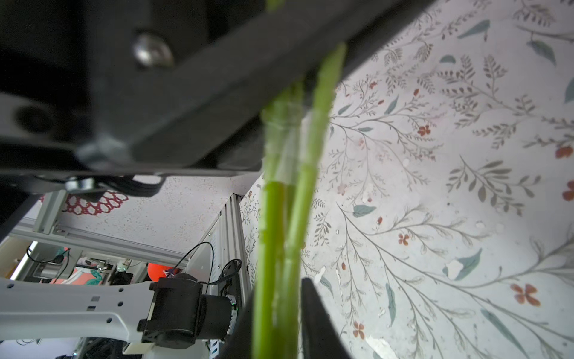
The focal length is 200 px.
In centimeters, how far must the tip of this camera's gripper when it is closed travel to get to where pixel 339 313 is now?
19.0

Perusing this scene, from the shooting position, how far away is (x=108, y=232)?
58.6 centimetres

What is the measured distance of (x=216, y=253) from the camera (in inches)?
21.93

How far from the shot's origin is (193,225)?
26.13 inches

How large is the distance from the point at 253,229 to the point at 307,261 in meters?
0.19

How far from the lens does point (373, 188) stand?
0.27 m

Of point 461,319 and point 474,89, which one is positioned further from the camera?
point 474,89

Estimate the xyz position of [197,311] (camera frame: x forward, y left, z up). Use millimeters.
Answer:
(336, 146, -212)

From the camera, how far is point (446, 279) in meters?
0.18

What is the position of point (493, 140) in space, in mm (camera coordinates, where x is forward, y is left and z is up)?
(194, -202, 31)

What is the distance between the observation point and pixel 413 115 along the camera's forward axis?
0.27m

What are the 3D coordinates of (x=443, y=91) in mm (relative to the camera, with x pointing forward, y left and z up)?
(250, -198, 97)

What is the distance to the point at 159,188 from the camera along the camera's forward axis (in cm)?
12.3

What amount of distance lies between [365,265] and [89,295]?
0.38 meters

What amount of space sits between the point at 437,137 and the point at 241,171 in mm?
252

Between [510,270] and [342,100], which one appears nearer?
[510,270]

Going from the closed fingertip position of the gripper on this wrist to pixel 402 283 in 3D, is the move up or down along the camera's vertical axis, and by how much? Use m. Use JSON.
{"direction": "down", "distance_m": 0.052}

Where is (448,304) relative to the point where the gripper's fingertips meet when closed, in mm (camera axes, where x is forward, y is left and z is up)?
(78, -142, -53)

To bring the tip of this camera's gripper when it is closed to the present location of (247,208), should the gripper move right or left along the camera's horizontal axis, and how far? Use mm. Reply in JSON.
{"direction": "left", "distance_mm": 96}

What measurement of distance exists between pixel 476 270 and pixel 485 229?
0.03 metres

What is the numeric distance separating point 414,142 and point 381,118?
0.07 meters

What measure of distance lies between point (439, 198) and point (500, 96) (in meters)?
0.11

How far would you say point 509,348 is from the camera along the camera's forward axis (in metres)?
0.14

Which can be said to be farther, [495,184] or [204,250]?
[204,250]

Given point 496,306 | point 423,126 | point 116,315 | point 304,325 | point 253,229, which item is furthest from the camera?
point 253,229

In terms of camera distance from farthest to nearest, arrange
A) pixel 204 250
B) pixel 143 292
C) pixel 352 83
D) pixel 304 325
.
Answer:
pixel 204 250 > pixel 352 83 > pixel 143 292 > pixel 304 325

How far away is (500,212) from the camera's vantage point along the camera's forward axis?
17.1 centimetres
